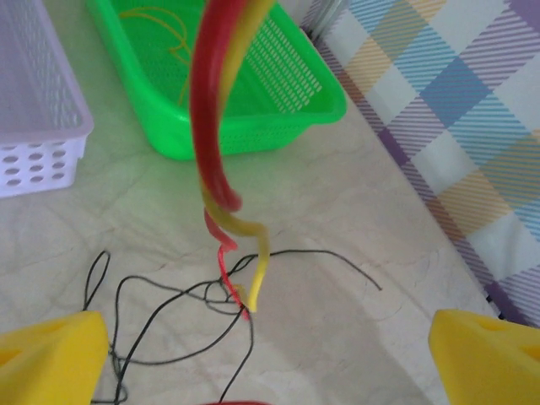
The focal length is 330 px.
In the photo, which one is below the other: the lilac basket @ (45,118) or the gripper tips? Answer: The gripper tips
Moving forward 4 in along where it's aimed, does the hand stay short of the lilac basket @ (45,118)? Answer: Yep
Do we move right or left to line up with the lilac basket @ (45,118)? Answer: Left
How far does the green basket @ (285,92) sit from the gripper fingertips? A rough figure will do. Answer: 17 in
